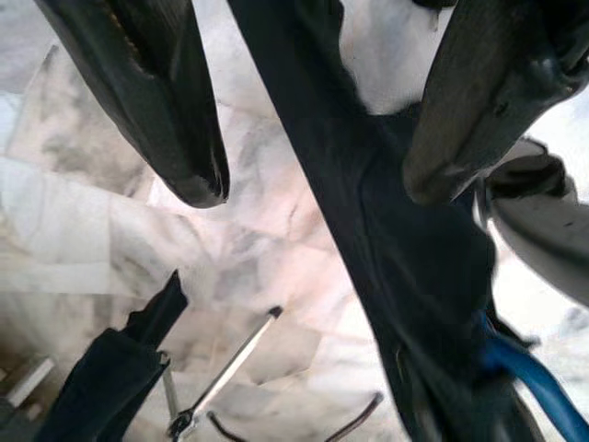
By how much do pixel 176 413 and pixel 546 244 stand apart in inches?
37.08

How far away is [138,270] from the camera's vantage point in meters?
1.03

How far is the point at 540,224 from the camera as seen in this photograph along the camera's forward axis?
0.29 metres

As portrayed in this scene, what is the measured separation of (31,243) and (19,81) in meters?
0.44

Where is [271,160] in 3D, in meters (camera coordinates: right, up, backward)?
(-0.053, 0.153, -0.842)

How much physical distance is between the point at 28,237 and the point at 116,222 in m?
0.28

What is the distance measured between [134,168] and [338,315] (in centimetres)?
65.9

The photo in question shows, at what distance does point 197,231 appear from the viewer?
37.30 inches

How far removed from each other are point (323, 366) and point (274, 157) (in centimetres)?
67.2

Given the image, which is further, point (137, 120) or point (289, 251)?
point (289, 251)

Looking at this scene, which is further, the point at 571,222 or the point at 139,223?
the point at 139,223

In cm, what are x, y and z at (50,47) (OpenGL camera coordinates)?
(-52.5, 38.7, -78.5)

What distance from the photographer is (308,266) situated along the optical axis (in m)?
0.97

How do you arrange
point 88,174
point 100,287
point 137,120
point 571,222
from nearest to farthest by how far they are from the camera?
1. point 137,120
2. point 571,222
3. point 88,174
4. point 100,287

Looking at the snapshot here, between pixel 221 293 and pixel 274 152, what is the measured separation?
0.44 metres

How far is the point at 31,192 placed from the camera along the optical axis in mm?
954

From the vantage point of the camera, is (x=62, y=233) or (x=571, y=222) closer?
(x=571, y=222)

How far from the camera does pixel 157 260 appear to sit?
39.59 inches

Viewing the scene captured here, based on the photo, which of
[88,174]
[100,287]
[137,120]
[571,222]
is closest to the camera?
[137,120]

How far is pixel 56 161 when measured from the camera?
2.965ft

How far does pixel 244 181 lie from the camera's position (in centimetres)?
87.2

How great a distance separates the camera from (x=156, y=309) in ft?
2.80

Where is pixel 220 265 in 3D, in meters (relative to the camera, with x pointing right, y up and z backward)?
(-0.199, -0.102, -0.992)
